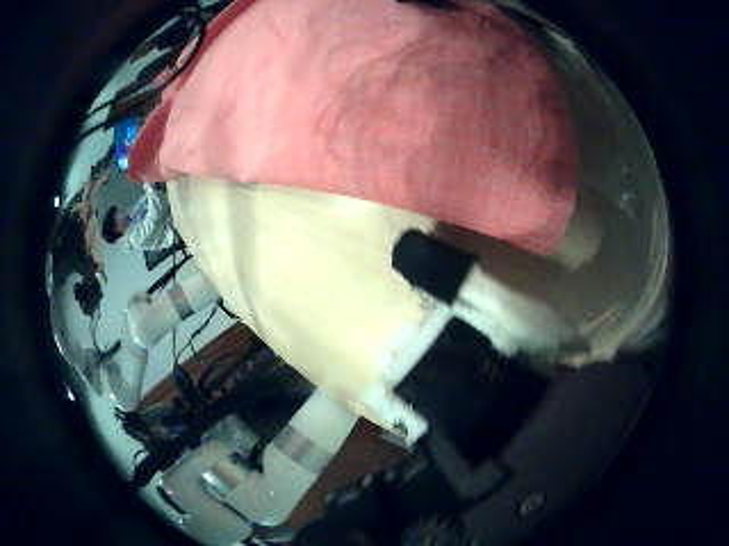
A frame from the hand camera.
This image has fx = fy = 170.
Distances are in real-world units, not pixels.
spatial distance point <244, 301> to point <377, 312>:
22.8 cm
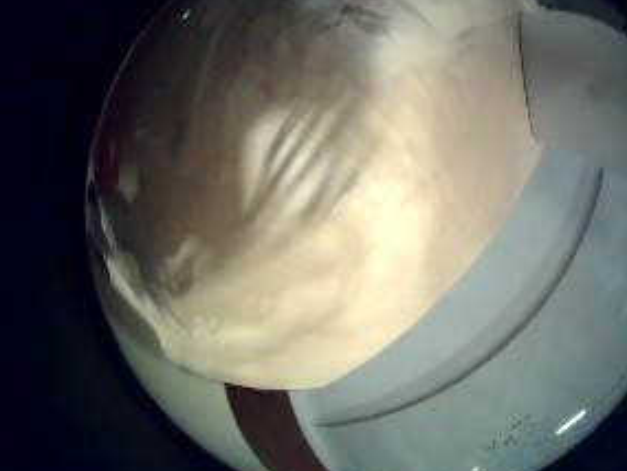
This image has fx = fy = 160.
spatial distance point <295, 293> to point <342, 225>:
5.2 cm
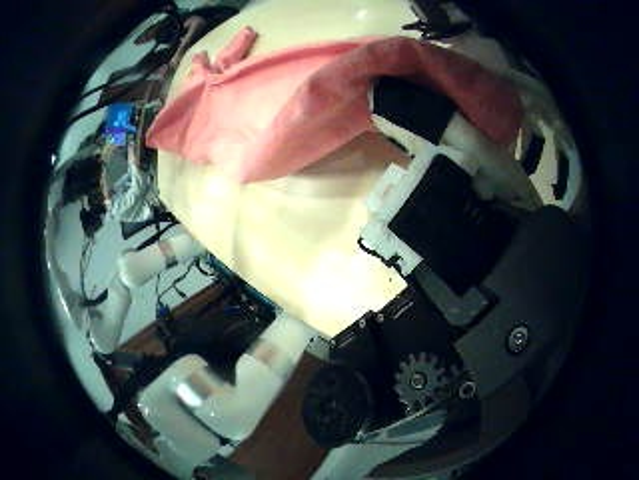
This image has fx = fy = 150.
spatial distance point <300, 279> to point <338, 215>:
13.5 cm
